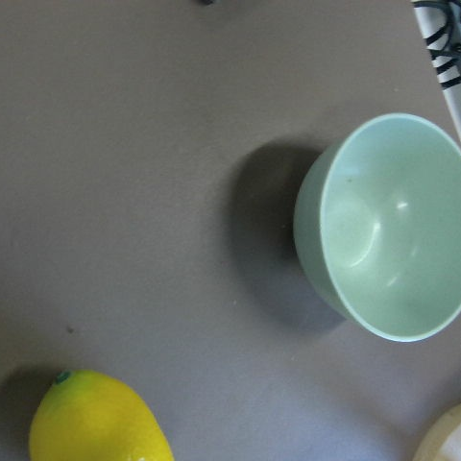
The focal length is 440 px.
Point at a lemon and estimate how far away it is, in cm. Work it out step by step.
Pixel: (91, 418)
Opposite edges: (35, 415), (153, 415)
Size in the image = 153 − 35 = 118 px
Physical size ≈ 5.4 cm
Distance from the camera = focal length × physical size ÷ size in the image = 440 × 5.4 ÷ 118 = 20.1 cm
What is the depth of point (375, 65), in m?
0.331
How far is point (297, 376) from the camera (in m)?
0.297
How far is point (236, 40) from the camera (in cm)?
28.5
